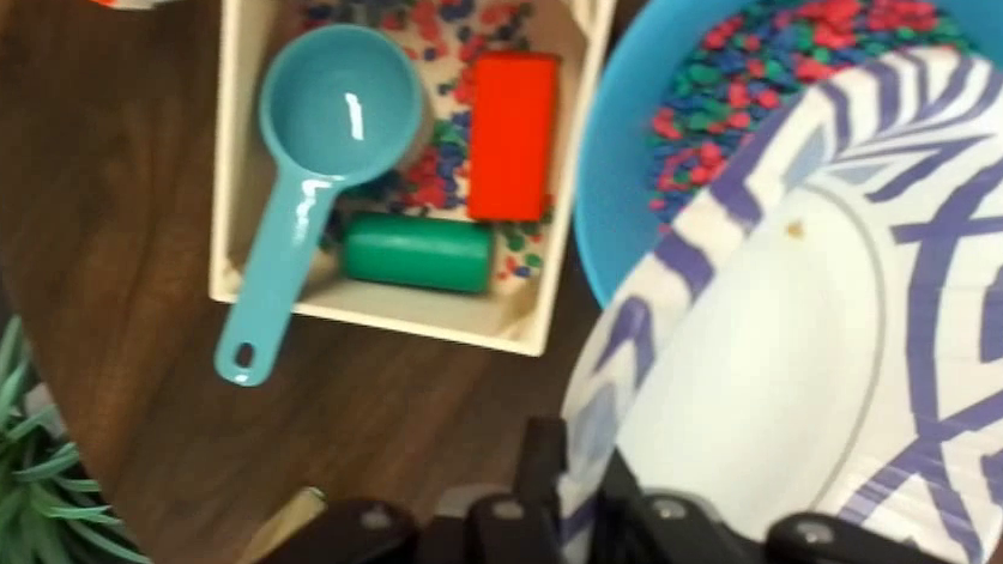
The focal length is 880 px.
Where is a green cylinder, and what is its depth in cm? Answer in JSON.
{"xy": [410, 252], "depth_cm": 36.4}
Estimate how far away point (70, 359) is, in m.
0.448
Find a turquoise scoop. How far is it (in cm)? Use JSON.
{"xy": [340, 102], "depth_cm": 34.6}
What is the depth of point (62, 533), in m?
1.084
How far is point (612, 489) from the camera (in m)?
0.138
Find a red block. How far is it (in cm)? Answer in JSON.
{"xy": [515, 74], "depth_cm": 32.4}
